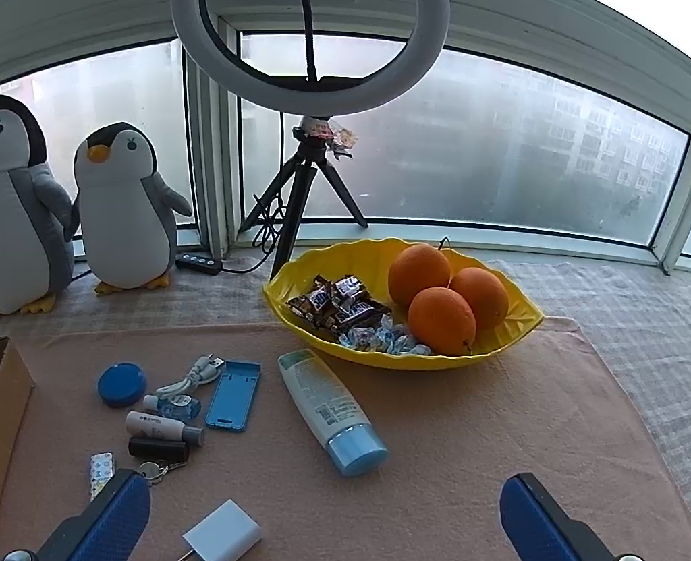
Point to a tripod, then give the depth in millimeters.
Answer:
(302, 180), 478 millimeters

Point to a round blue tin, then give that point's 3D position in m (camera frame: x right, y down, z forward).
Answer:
[121, 384], at (-0.214, 0.092, 0.347)

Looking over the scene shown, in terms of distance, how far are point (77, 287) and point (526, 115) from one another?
27.91 inches

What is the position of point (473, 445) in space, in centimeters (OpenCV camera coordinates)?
(11.7, 14.3, 33.9)

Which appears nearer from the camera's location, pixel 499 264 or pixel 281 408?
pixel 281 408

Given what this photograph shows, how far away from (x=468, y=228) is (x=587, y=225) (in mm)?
271

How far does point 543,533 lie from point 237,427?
30.2 centimetres

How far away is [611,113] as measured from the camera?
58.1cm

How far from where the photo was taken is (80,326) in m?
0.431

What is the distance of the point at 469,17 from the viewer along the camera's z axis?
1.402ft

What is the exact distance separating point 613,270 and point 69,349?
876mm

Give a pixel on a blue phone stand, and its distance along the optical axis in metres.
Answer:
[235,393], 0.363 metres

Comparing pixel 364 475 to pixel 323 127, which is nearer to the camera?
pixel 364 475

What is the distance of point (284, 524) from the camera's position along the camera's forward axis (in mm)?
266

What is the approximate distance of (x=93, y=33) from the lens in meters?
0.370

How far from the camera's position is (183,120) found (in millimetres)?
506

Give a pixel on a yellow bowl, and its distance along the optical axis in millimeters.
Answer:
[517, 330], 429 millimeters

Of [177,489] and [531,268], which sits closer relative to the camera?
[177,489]

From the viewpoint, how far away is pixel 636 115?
58.4cm

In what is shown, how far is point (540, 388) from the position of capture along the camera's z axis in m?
0.404

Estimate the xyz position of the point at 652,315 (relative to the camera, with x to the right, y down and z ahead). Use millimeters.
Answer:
(524, 33, 570)

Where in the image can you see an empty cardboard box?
(11, 384)

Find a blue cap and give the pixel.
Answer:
(357, 451)
